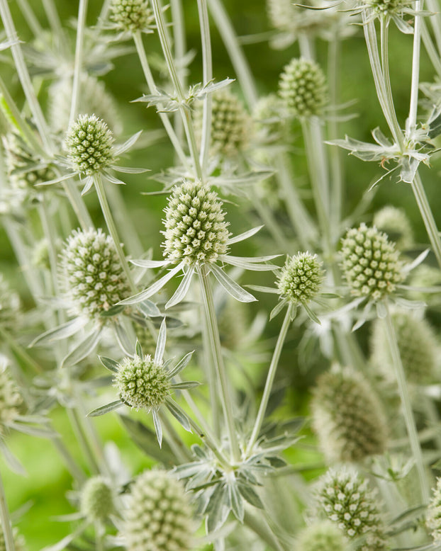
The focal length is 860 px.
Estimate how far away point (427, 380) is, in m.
0.257
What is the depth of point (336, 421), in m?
0.227
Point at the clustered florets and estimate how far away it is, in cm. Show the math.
Location: (347, 416)
Endpoints: (334, 369), (360, 459)
Apparent span = √((360 − 334)² + (459 − 369)²) = 94 px
Physical span ≈ 2.5 cm
Depth = focal length × physical span / apparent span = 860 × 2.5 / 94 = 22.9 cm
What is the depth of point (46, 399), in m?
0.228
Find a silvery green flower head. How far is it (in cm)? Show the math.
Location: (198, 244)
Endpoints: (183, 298), (198, 180)
Apparent span = √((198 − 183)² + (298 − 180)²) = 119 px
Physical span ≈ 2.5 cm
Depth = focal length × physical span / apparent span = 860 × 2.5 / 119 = 18.1 cm
